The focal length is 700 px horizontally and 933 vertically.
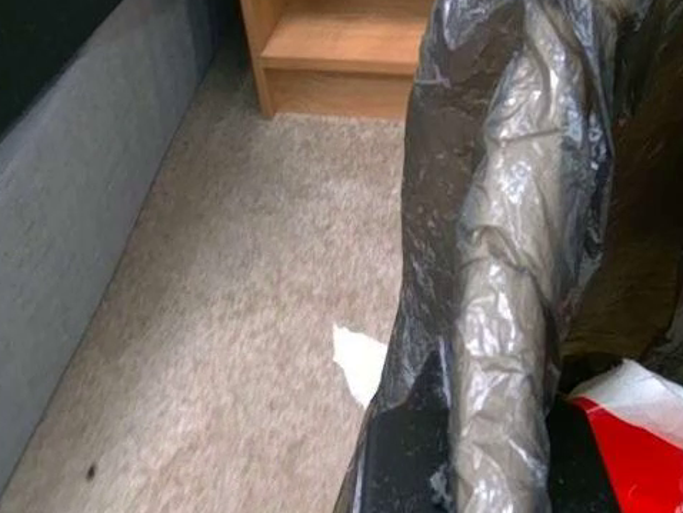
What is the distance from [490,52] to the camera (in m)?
0.13

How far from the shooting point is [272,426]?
61.2cm

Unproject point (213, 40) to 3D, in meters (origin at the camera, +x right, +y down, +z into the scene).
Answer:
(-0.161, -0.206, 0.940)

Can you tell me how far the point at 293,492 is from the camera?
57.0cm

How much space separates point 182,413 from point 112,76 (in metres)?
0.26

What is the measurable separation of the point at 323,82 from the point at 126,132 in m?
0.24

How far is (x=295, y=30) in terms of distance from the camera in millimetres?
896

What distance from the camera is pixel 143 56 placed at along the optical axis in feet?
2.54

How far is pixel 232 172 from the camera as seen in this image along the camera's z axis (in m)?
0.82

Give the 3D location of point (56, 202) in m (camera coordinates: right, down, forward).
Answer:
(-0.249, -0.034, 0.647)

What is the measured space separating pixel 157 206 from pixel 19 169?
210mm

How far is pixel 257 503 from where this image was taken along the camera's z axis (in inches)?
22.30

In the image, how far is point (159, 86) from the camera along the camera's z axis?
0.81 metres

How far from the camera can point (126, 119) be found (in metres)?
0.75

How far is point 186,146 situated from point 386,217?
26.2cm

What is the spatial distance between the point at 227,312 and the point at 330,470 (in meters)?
0.18

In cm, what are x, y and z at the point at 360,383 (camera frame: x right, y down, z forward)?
(1.8, 8.5, 61.7)

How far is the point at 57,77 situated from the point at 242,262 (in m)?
0.21
